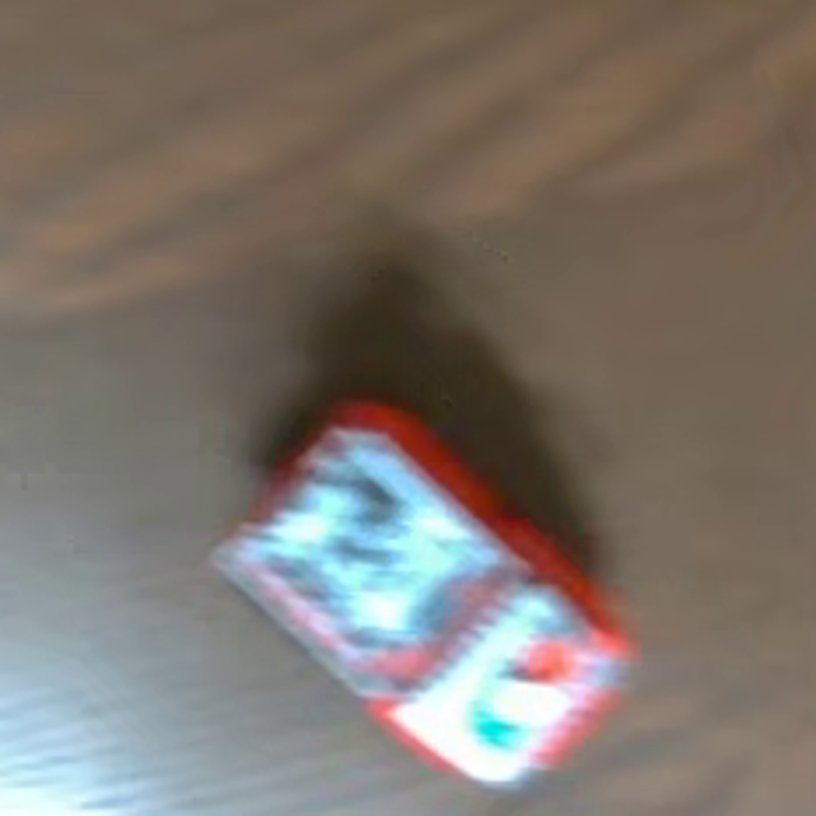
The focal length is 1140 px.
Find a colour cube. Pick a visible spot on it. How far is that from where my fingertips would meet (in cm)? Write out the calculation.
Where the fingertips would meet: pixel (292, 776), depth: about 9.5 cm
Colour cube: pixel (386, 558), depth: about 24.4 cm
Ahead = object depth - fingertip depth = 24.4 - 9.5 = 14.9 cm
Right of the fingertips: about 2.0 cm
Down from the fingertips: about 0.8 cm
Distance = sqrt(ahead^2 + right^2 + down^2) = sqrt(14.9^2 + 2.0^2 + 0.8^2) = 15.1 cm
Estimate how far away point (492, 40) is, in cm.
30.7
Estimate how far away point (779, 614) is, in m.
0.317
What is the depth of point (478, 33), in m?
0.306
